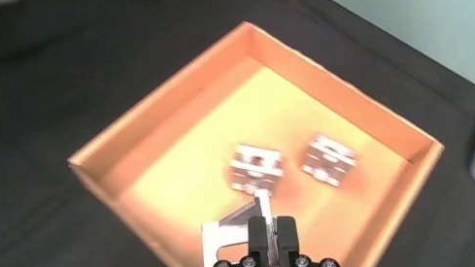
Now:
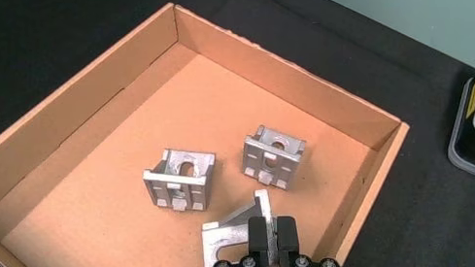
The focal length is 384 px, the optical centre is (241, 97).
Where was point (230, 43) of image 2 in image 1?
[296, 61]
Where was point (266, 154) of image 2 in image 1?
[327, 156]
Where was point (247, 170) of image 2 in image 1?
[305, 167]
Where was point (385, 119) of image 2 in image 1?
[421, 138]
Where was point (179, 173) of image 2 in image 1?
[253, 164]
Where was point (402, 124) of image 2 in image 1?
[436, 143]
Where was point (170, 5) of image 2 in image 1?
[248, 24]
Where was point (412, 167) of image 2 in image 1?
[439, 179]
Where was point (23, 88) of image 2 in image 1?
[122, 82]
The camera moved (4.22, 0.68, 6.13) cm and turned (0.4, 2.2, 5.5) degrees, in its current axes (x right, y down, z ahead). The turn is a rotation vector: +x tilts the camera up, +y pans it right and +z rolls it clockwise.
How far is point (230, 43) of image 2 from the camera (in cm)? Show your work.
In image 1: (296, 61)
Lens distortion: small
With the camera's turn undone = (296, 61) rotated by (-0.4, -2.2, -5.5) degrees = (277, 59)
Parallax in x = 277 - 230 = 47 px
Pixels from centre = 277 - 241 = 36 px
Depth = (focal length * move right - pixels from centre * move ahead) / parallax = (384 * 4.22 - 36 * 6.13) / 47 = (1620.48 - 220.68) / 47 = 1399.8 / 47 = 29.8 cm
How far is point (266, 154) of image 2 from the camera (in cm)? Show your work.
In image 1: (327, 156)
Lens distortion: small
With the camera's turn undone = (327, 156) rotated by (-0.4, -2.2, -5.5) degrees = (317, 151)
Parallax in x = 317 - 266 = 51 px
Pixels from centre = 317 - 241 = 76 px
Depth = (focal length * move right - pixels from centre * move ahead) / parallax = (384 * 4.22 - 76 * 6.13) / 51 = (1620.48 - 465.88) / 51 = 1154.6 / 51 = 22.6 cm
